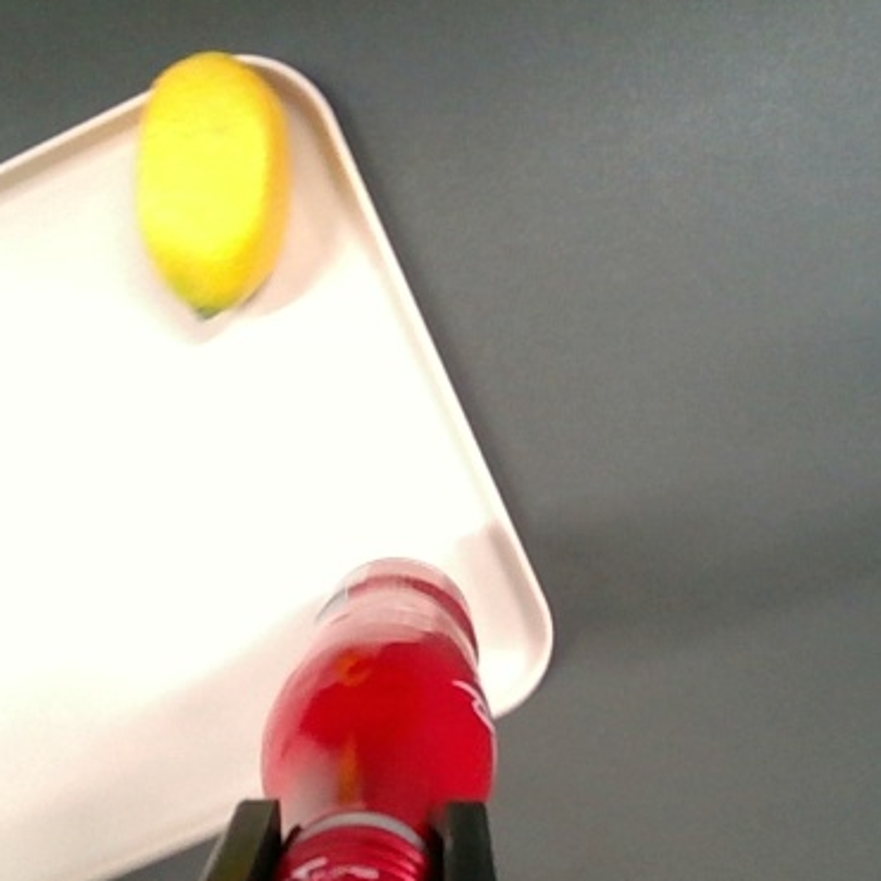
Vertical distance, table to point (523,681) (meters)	0.000
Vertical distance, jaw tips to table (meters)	0.216
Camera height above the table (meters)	0.361
